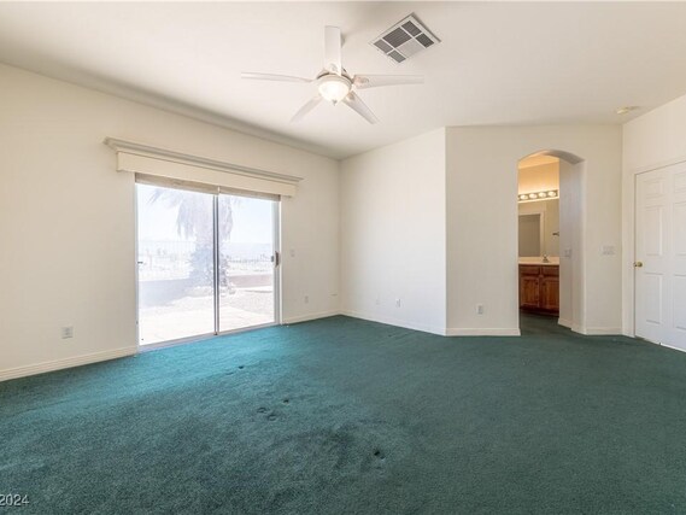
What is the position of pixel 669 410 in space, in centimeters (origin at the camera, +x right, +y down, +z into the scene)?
(235, 110, 217)

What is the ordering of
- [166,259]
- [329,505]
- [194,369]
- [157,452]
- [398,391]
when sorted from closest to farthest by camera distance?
[329,505] → [157,452] → [398,391] → [194,369] → [166,259]

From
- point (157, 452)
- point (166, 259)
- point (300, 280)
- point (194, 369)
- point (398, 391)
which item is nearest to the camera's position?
point (157, 452)

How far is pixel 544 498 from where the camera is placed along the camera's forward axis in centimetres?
142

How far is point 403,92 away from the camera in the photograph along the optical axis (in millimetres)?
3273

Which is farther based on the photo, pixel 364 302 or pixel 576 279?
pixel 364 302

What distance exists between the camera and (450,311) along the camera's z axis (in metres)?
4.23

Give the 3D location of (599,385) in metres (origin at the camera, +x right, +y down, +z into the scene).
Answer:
(2.20, 1.09, 2.59)

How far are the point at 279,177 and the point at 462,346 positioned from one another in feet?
11.6

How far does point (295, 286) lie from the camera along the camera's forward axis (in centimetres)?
516

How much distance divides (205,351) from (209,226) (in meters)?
1.67

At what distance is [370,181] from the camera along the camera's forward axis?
5287 mm

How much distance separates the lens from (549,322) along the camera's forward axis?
16.0 ft

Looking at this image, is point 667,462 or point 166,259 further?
point 166,259

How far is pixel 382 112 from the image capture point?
3777 mm

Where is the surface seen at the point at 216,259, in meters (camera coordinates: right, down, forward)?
(-1.75, 0.03, 4.28)

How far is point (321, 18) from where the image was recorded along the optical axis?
223cm

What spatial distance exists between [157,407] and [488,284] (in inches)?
156

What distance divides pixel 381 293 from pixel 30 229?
431 cm

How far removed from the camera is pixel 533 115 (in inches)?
149

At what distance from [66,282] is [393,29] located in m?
3.83

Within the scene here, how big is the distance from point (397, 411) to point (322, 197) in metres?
4.05

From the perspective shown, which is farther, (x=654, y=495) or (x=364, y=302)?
(x=364, y=302)
